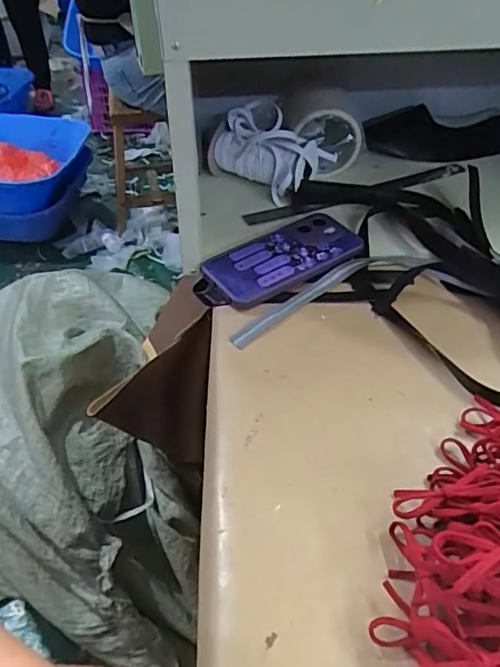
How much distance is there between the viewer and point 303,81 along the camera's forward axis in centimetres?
66.2

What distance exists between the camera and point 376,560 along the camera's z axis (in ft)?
1.134

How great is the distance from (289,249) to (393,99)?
1.089 feet

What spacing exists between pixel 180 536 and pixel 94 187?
62.43 inches

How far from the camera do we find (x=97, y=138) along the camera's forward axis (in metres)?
2.137

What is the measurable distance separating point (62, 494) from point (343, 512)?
0.476 meters

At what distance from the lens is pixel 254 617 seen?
0.321 metres

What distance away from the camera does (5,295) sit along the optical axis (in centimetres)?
93.9

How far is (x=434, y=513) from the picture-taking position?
346 millimetres

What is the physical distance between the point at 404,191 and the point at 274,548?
19.17 inches

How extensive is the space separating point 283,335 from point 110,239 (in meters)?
1.373

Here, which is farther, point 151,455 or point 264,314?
point 151,455

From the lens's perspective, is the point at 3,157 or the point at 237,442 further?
the point at 3,157

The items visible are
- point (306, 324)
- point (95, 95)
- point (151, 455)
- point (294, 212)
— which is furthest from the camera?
point (95, 95)

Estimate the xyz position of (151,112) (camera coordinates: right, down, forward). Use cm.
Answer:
(-26.7, -59.8, 143.3)

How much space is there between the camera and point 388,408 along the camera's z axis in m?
0.435

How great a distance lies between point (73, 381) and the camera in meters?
0.790

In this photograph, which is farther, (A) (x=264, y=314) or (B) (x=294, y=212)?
(B) (x=294, y=212)

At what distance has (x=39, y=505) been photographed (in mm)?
717

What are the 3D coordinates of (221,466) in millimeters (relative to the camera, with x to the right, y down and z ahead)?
(-22, 99, 394)

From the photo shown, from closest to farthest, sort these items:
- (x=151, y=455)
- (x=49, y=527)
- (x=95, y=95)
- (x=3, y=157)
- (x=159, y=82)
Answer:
(x=49, y=527) → (x=151, y=455) → (x=159, y=82) → (x=3, y=157) → (x=95, y=95)

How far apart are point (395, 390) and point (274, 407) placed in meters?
0.105

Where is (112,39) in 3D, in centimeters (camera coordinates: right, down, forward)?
(-31.0, -66.3, 119.3)
